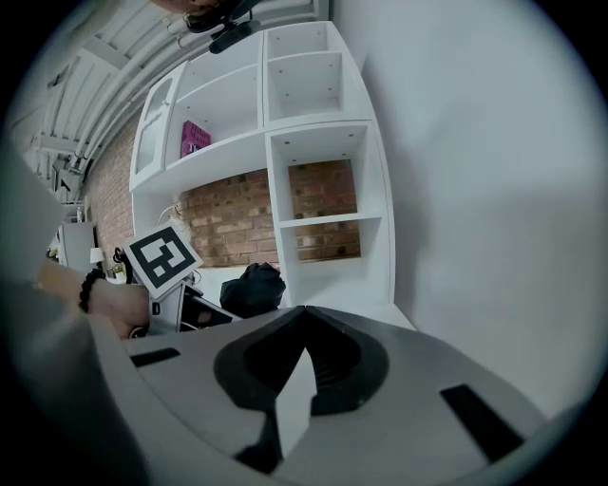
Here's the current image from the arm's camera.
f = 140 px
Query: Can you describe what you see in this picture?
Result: A tall white shelving unit stands against a brick wall, with a purple item on one shelf, a crumpled black object and a black-and-white square marker below, and a person's arm with a beaded bracelet at the left.
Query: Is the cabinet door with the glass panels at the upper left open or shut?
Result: It looks open.
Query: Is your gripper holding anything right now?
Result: No, I don't see anything held in the gripper.
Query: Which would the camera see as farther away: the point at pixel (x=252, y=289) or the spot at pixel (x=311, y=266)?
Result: The spot at pixel (x=311, y=266)
